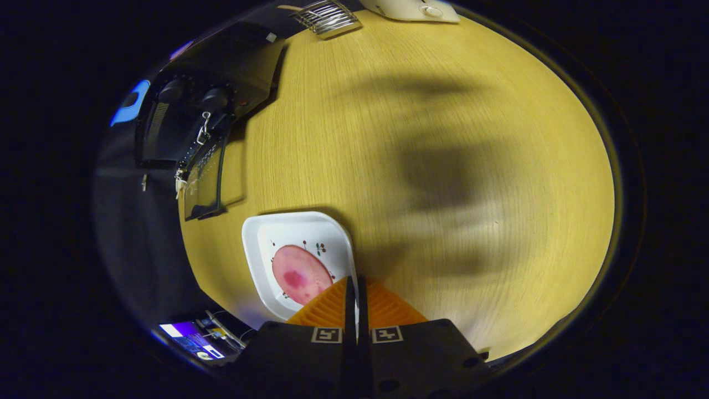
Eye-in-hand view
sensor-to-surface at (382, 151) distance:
13.8 centimeters
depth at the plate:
18.5 centimeters
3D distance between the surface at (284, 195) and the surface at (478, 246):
18.8 centimeters
